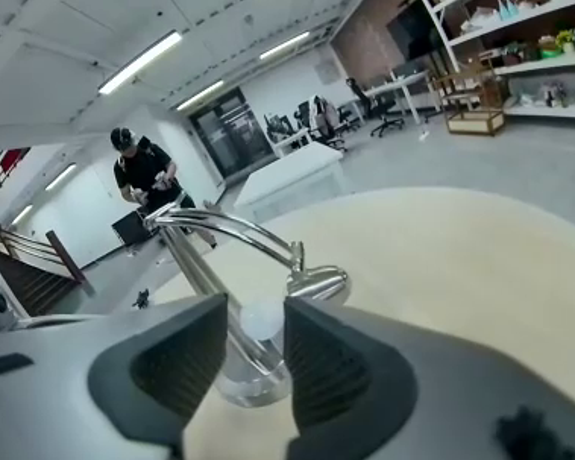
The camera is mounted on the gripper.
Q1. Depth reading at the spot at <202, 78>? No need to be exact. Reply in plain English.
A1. Around 4.0 m.

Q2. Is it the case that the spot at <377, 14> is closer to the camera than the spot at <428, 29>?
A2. no

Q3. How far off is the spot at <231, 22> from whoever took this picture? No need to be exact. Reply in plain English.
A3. Roughly 2.6 m from the viewpoint.

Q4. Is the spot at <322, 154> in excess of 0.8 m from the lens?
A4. yes

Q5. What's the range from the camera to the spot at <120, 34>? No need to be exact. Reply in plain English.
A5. 1.6 m or so.

